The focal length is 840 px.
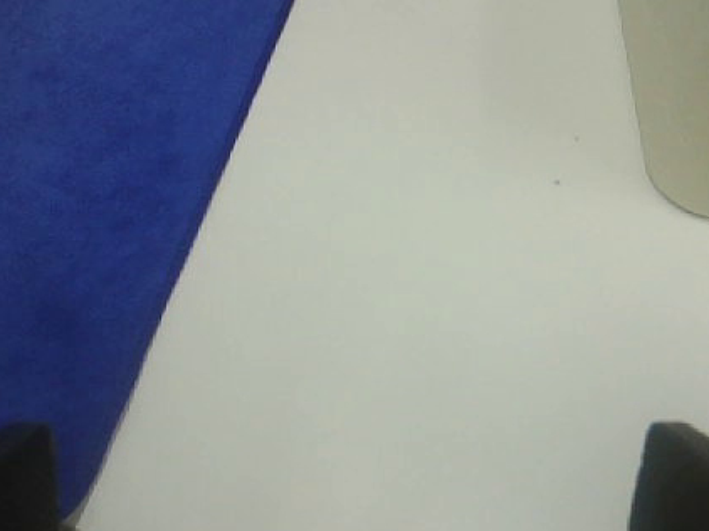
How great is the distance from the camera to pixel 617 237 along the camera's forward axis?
400 mm

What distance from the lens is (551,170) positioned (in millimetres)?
418

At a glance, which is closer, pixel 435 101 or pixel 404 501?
pixel 404 501

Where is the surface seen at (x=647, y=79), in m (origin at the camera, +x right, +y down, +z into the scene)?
(0.148, -0.094, 0.428)

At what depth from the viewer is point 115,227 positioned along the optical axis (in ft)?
1.24

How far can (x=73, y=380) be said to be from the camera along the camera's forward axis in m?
0.34

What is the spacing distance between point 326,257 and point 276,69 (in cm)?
11.9

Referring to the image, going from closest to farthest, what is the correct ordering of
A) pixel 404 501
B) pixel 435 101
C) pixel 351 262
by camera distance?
pixel 404 501, pixel 351 262, pixel 435 101

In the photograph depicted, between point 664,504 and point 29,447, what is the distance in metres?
0.08

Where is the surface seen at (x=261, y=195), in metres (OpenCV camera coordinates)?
(-0.044, -0.033, 0.396)

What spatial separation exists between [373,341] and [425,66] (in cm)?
16.9

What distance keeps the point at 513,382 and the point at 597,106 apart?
0.17 m

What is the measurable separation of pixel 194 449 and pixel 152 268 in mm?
86

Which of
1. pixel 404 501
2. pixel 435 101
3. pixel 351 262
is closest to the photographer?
pixel 404 501

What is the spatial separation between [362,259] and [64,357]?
13.4 cm

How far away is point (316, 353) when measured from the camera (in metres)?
0.35

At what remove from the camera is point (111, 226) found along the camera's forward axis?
0.38 metres

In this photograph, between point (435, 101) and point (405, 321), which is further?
point (435, 101)

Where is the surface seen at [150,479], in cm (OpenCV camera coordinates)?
(-7.8, 8.2, 32.1)

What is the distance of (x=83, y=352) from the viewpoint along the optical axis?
0.35 meters

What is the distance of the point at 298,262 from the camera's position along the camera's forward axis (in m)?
0.38

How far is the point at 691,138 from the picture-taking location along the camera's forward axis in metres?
0.38

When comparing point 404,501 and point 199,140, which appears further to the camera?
point 199,140
